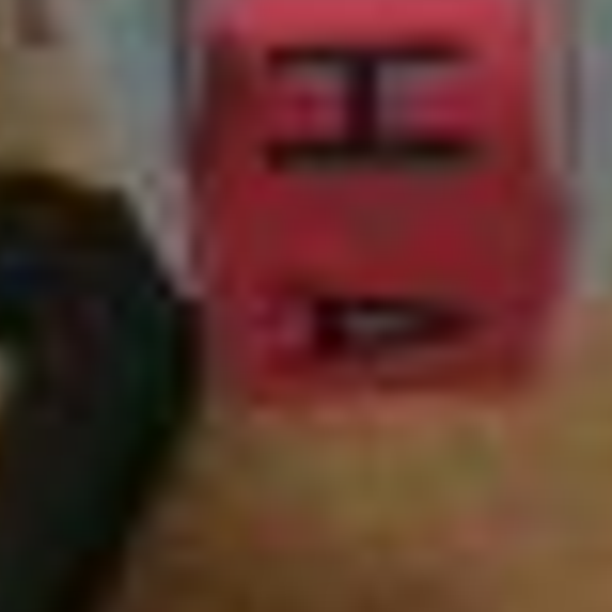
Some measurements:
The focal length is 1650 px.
Length of the straight line joining the point at (400,7) and the pink block seen at (368,196)?

2.6 centimeters.

Seen from the camera, which is farther off, the point at (541,164) or the point at (384,431)?

The point at (384,431).

